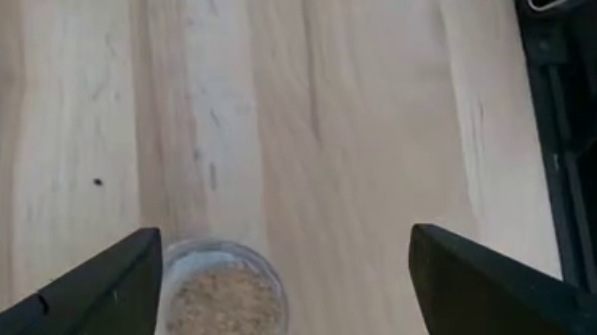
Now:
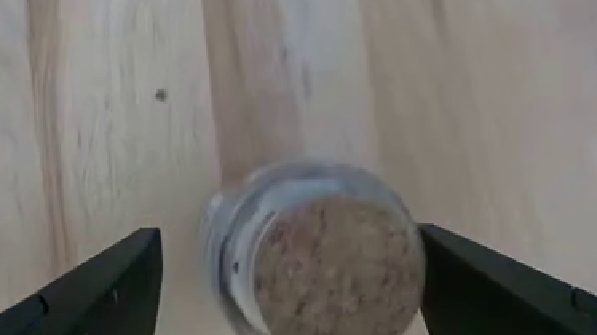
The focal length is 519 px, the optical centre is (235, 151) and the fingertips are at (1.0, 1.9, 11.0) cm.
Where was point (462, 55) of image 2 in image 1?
[333, 162]
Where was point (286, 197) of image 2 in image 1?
[191, 264]
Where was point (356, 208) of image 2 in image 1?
[239, 272]
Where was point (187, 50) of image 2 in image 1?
[121, 148]
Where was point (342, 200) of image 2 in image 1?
[229, 266]
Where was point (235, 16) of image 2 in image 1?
[160, 124]
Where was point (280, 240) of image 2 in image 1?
[184, 295]
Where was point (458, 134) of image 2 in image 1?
[329, 222]
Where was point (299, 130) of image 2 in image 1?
[206, 214]
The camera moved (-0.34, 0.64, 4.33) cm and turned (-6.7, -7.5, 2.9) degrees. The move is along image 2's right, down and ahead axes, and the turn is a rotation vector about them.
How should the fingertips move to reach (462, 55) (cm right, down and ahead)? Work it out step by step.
Match in image 1: (333, 162)
Lens distortion: small
Corrected for the turn = (333, 162) rotated by (6.7, 7.5, -2.9) degrees = (405, 93)
Shift in x = 405 - 462 = -57 px
Pixels from centre = 405 - 235 = 170 px
Depth = (focal length * move right - pixels from centre * move ahead) / shift = (519 * (-0.34) - 170 * 4.33) / (-57) = (-176.46 - 736.1) / (-57) = -912.56 / (-57) = 16.0 cm
Right of the camera = (x - centre x) * depth / focal length = (462 - 235) * 16.0 / 519 = 7.0 cm
Down from the camera = (y - centre y) * depth / focal length = (55 - 151) * 16.0 / 519 = -3.0 cm
From the fingertips = (right, down, depth) - fingertips = (7.0, -3.0, 16.0) - (1.0, 1.9, 11.0) = (6.0, -4.9, 5.0) cm
Between the fingers? no
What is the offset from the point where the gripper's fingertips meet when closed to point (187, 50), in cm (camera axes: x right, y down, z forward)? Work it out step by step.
Match in image 1: (121, 148)
Lens distortion: small
Corrected for the turn = (121, 148) rotated by (6.7, 7.5, -2.9) degrees = (189, 92)
Shift in y = 92 - 50 = 42 px
Pixels from centre = 92 - 151 = -59 px
Depth = (focal length * move down - pixels from centre * move ahead) / shift = (519 * 0.64 - (-59) * 4.33) / 42 = (332.16 - (-255.47)) / 42 = 587.63 / 42 = 14.0 cm
Right of the camera = (x - centre x) * depth / focal length = (187 - 235) * 14.0 / 519 = -1.3 cm
Down from the camera = (y - centre y) * depth / focal length = (50 - 151) * 14.0 / 519 = -2.7 cm
From the fingertips = (right, down, depth) - fingertips = (-1.3, -2.7, 14.0) - (1.0, 1.9, 11.0) = (-2.3, -4.6, 3.0) cm
Between the fingers? no
